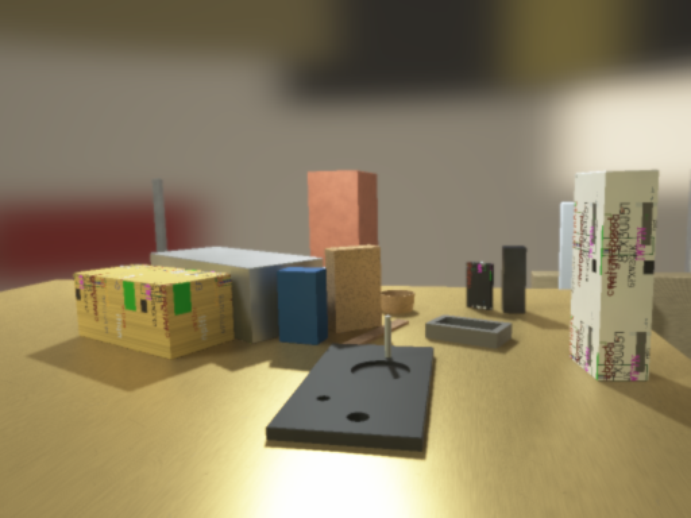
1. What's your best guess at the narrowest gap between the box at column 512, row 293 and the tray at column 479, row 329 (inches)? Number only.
4.0
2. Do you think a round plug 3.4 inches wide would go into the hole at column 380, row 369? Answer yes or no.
no
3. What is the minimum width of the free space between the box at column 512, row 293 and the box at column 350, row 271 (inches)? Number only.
6.4
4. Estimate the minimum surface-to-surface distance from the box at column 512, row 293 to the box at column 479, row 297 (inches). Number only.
0.4
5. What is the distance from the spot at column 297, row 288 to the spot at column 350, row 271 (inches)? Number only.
2.8
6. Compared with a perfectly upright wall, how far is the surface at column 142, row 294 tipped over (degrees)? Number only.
0
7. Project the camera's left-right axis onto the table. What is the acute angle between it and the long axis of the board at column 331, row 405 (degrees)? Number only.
78
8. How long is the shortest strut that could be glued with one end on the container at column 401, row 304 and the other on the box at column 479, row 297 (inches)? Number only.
2.7
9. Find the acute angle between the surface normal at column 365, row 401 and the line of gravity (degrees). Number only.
0
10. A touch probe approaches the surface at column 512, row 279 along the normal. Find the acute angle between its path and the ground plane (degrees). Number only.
0
